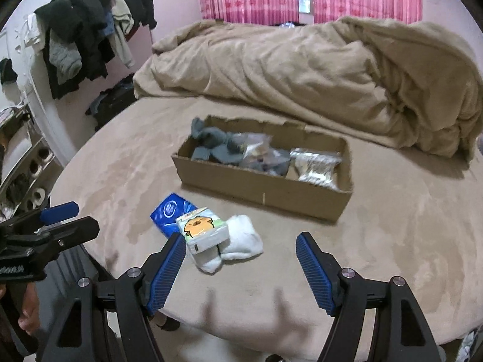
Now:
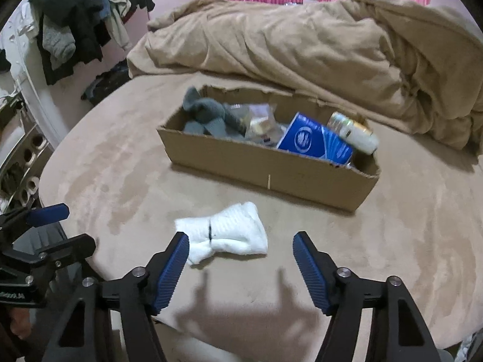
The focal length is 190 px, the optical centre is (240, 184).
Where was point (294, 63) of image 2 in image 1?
[287, 89]
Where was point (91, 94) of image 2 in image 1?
[96, 110]
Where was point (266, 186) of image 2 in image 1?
[262, 202]
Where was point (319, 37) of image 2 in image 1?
[310, 64]
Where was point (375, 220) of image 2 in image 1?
[355, 228]
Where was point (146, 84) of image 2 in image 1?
[153, 106]
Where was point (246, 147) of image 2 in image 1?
[244, 173]
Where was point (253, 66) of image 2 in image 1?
[251, 93]
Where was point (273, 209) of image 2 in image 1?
[267, 221]
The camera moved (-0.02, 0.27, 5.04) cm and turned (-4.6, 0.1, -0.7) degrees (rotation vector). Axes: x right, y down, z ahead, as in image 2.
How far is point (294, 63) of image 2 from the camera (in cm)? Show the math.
In image 1: (287, 89)
Lens distortion: too large to triangulate
Depth ~ 33.0 cm
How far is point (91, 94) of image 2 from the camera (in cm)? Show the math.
In image 1: (96, 110)
Lens distortion: too large to triangulate
Depth ~ 103.2 cm
